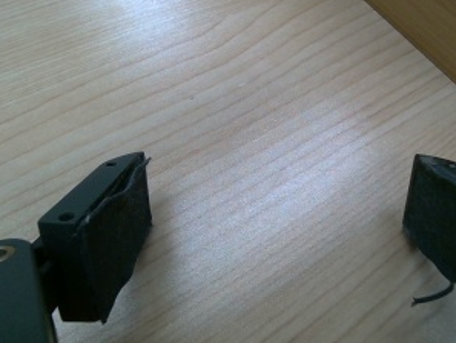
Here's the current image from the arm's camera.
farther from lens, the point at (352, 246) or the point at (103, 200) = The point at (352, 246).
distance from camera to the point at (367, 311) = 0.089 m.
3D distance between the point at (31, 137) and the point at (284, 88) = 0.093 m.
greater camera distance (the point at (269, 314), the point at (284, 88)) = The point at (284, 88).
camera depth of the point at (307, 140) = 0.114 m.
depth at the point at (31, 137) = 0.119 m.
